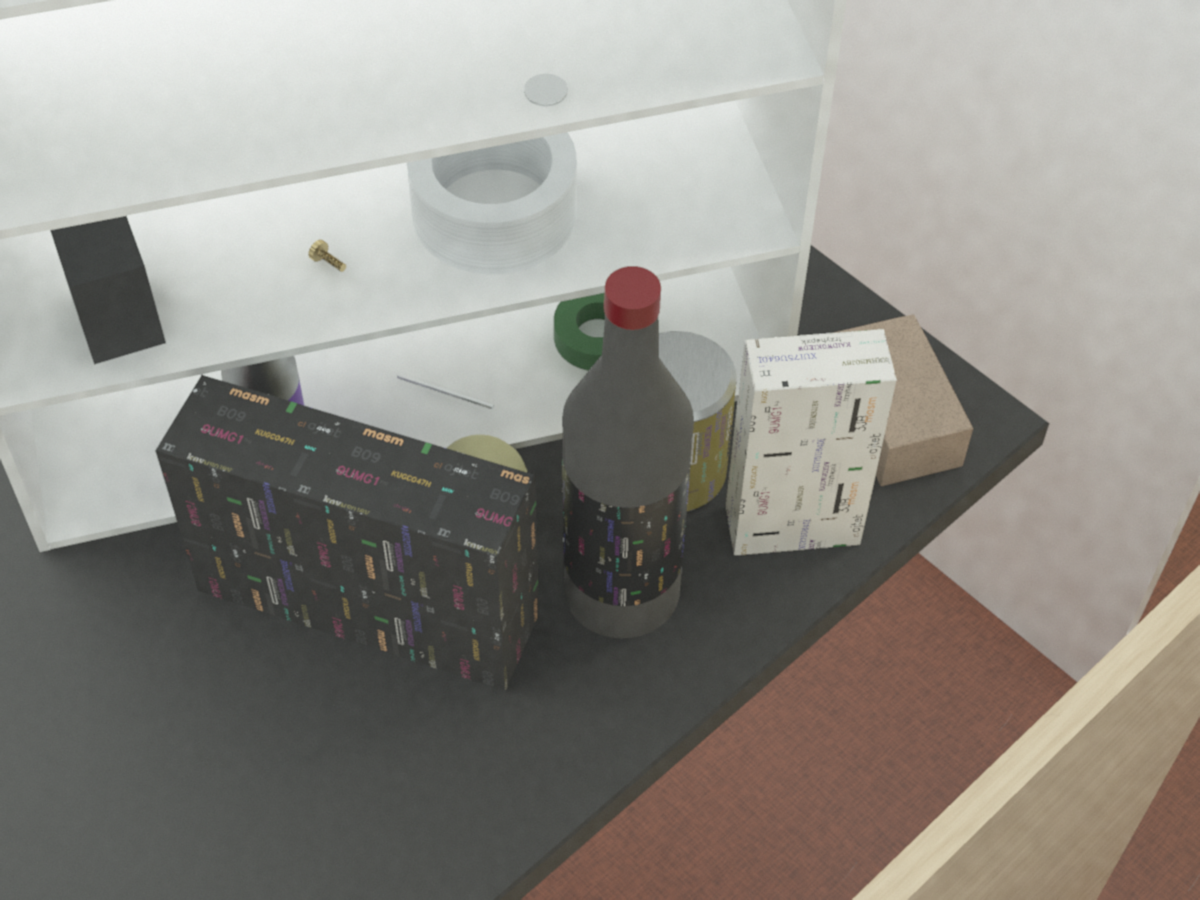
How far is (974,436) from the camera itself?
4.345 ft

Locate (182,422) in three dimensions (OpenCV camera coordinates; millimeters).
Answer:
(-247, -16, 1128)

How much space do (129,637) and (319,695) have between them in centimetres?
13.2

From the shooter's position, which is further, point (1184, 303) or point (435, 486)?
point (1184, 303)

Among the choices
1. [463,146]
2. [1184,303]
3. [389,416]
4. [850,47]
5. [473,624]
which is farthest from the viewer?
[850,47]

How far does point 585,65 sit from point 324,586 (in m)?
0.354

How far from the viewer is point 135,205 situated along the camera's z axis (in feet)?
3.406

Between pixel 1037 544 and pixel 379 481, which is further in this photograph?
pixel 1037 544

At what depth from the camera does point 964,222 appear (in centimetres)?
180.7

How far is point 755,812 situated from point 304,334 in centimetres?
102.3

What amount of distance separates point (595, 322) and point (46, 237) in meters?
0.385

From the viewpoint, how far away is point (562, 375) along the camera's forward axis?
1.343m

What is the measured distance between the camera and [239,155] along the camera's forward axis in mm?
1060

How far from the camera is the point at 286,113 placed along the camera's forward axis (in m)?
1.080

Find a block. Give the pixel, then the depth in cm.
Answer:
(109,288), 111.4 cm

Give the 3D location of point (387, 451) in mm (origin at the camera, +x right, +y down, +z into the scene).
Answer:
(-124, 1, 1117)

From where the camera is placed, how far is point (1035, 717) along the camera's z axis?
2.092 metres

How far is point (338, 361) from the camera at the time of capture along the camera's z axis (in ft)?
4.425
